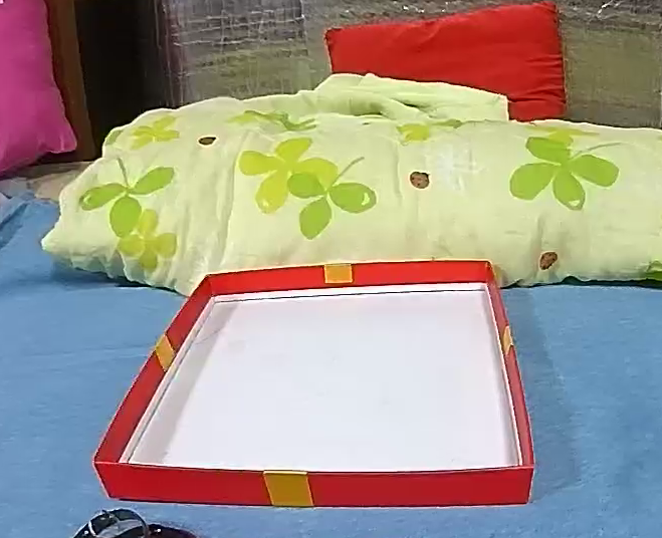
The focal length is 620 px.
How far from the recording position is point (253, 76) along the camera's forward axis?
120.1 centimetres

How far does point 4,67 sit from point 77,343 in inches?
23.15

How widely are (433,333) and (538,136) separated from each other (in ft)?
0.803

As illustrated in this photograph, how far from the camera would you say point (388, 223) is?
57.6 centimetres

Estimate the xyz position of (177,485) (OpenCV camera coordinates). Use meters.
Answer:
(-0.095, 0.126, 0.345)

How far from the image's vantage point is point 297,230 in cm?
59.5

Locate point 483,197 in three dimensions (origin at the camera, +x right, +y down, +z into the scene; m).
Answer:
(0.139, -0.069, 0.557)

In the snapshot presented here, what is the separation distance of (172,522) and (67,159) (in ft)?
2.866

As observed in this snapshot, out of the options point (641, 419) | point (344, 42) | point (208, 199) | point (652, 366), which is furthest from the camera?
point (344, 42)

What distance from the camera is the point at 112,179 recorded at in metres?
0.660

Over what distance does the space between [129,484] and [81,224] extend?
1.191ft

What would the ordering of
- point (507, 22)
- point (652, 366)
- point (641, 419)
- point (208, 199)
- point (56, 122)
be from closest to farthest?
1. point (641, 419)
2. point (652, 366)
3. point (208, 199)
4. point (56, 122)
5. point (507, 22)

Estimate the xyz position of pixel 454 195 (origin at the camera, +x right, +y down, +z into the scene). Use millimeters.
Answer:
(114, -70, 567)

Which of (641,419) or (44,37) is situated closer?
(641,419)

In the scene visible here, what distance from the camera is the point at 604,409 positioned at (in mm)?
390

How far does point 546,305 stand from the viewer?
528 mm

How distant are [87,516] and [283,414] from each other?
0.152 metres

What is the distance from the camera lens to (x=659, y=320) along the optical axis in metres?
0.491

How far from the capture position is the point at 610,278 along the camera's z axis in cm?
54.4

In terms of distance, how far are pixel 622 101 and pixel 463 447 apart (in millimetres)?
900

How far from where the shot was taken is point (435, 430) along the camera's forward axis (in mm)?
386

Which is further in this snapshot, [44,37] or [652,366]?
[44,37]

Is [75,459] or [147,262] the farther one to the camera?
[147,262]
